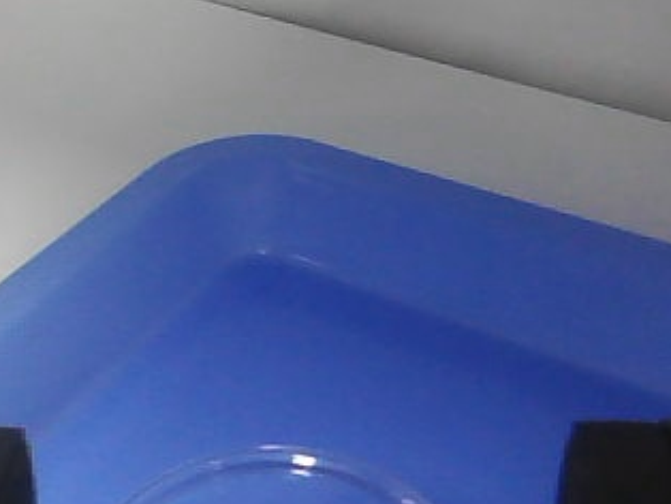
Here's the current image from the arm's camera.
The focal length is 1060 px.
How much further away from here is the spot at <144, 135> than the spot at <142, 289>? Measure in m.
=> Approx. 0.102 m.
How much further away from here is the spot at <475, 7> than the spot at <152, 248>? Measure in m.
=> Approx. 0.132 m.
How much further away from here is the spot at <496, 156> than the spot at <622, 464>? Measure in m.
=> Approx. 0.274 m.
What's the range from the camera to the spot at <526, 127>? Measure in m.
=> Approx. 0.390 m.
If you stretched a string from the spot at <496, 156> straight to the spot at <152, 248>, how long would it be? Measure in m.
=> Approx. 0.140 m.
How much distance lies between the spot at <526, 127> and the spot at <622, 464>, point to point? Measure in m.
=> Approx. 0.300 m.
Using depth, how far is the spot at <475, 7> from the spot at <142, 289>? Measure in m.
=> Approx. 0.205 m.
